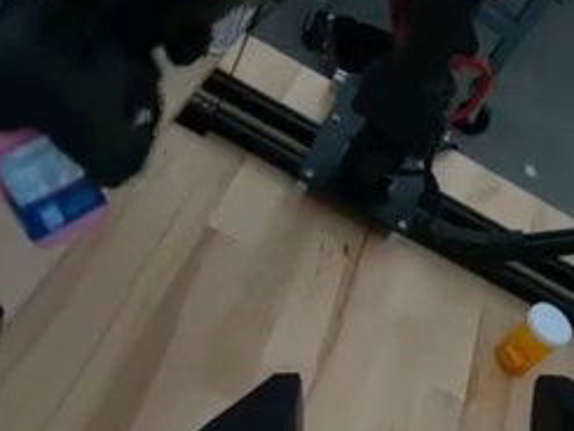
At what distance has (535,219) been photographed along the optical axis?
0.902 meters

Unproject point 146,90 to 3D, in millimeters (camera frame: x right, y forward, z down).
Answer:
(-44, 251, -39)

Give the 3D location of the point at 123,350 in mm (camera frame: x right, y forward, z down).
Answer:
(-122, 580, 102)

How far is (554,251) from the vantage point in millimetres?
750

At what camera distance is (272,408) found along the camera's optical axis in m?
0.091

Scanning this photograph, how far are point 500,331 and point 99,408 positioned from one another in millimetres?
409

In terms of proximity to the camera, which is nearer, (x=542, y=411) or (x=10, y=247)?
(x=542, y=411)

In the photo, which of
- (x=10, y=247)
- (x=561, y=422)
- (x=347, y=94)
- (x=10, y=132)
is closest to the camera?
(x=561, y=422)

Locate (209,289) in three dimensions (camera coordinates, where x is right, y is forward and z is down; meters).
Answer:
(-0.064, 0.649, 0.063)

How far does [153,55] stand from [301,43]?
96.21 inches

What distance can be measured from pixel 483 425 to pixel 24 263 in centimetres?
43.1

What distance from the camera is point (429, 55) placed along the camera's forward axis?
2.056 feet

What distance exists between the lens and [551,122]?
3033 millimetres

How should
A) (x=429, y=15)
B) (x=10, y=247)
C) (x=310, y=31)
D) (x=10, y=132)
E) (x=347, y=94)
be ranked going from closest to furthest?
(x=10, y=132), (x=10, y=247), (x=429, y=15), (x=347, y=94), (x=310, y=31)

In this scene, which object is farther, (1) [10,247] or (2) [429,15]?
(2) [429,15]

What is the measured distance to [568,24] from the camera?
12.323 feet

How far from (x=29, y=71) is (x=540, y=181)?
2.679m

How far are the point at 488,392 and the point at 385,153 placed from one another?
0.254 m

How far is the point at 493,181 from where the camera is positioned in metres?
0.927

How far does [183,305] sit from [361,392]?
0.167 meters

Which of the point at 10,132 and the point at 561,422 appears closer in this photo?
the point at 561,422

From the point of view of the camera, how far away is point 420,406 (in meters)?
0.650

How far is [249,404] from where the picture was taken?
0.301ft
